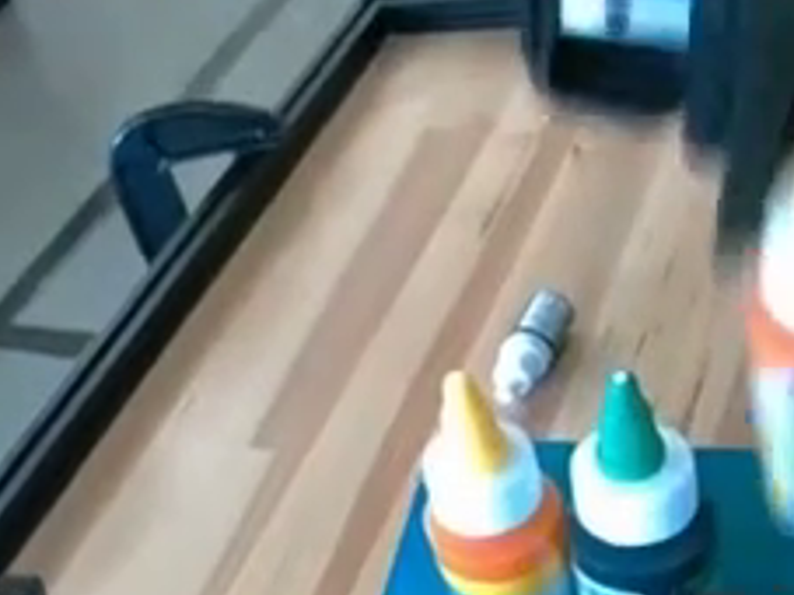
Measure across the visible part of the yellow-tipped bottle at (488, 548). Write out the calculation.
Actual size ≈ 3.1 cm
Opposite edges: (438, 556), (566, 536)
Apparent size = sqrt((566 - 438)^2 + (556 - 536)^2) = 130 px
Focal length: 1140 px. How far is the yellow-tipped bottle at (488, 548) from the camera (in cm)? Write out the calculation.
Depth = focal length * actual size / apparent size = 1140 * 3.1 / 130 = 27.2 cm
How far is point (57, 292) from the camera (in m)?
2.251
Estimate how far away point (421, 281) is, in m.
0.489
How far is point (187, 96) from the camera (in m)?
2.738
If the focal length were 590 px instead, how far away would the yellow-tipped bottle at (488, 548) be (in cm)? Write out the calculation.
Depth = focal length * actual size / apparent size = 590 * 3.1 / 130 = 14.1 cm
